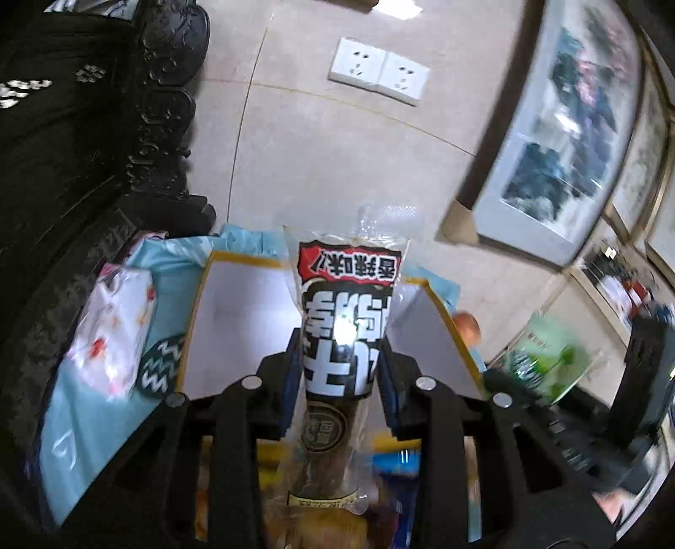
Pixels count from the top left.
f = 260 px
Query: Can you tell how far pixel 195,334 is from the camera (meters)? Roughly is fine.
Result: approx. 0.23 meters
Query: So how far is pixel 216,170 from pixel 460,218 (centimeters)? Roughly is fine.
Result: approx. 52 centimeters
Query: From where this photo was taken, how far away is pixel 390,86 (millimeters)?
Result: approx. 377 millimeters
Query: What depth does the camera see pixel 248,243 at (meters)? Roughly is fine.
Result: approx. 0.48 meters
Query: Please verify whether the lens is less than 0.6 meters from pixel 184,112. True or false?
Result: true
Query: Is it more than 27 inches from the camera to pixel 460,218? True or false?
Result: false
